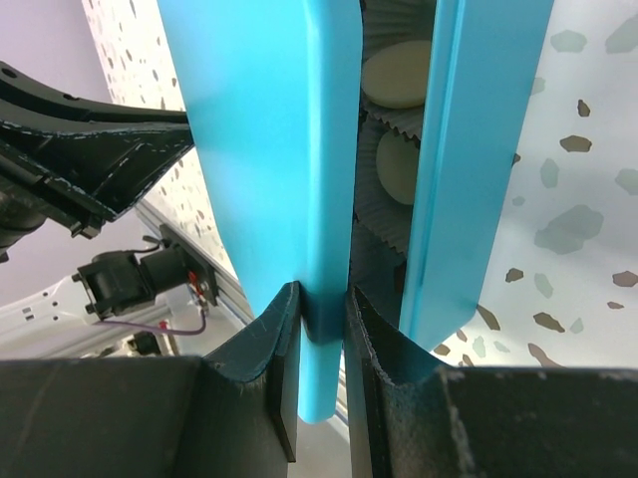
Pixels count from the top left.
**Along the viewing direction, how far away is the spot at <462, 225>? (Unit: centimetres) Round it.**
Approximately 16 cm.

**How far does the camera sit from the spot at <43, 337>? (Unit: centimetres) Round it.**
I'd say 50 cm.

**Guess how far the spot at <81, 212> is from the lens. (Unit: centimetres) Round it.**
Approximately 26 cm.

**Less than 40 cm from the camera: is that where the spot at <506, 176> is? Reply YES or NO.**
YES

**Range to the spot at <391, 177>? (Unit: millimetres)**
201 mm.

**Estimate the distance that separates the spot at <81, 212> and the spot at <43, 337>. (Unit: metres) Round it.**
Close to 0.34 m.

